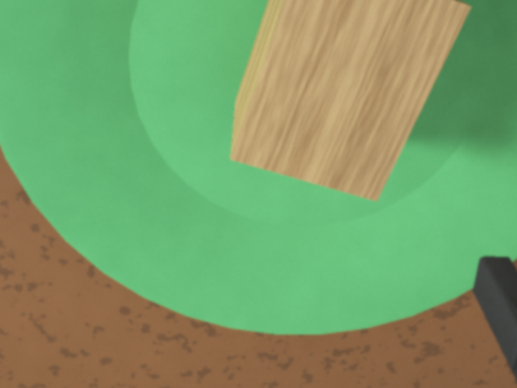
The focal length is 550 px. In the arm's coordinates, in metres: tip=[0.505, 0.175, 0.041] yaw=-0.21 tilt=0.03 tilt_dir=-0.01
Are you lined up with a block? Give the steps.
Block: pixel (341, 68)
Spot straight below the gripper: (238, 75)
Gap right in the image: about 0.033 m
Gap up in the image: about 0.020 m
Image right, in the arm's axes = (cos(yaw), sin(yaw)) = (cos(-0.21), sin(-0.21)) = (0.978, -0.208)
Image up, in the arm's axes = (-sin(yaw), cos(yaw)) = (0.208, 0.978)
Move = gap right * image right + gap up * image up = 0.033 * (0.978, -0.208) + 0.020 * (0.208, 0.978) = (0.036, 0.013) m
Goal = tip + move = (0.505, 0.175) + (0.036, 0.013) = (0.541, 0.188) m
Distance to move = sqrt(0.036^2 + 0.013^2) = 0.038 m
Lined up (within 0.02 m)? 0.038 >= 0.02, so no
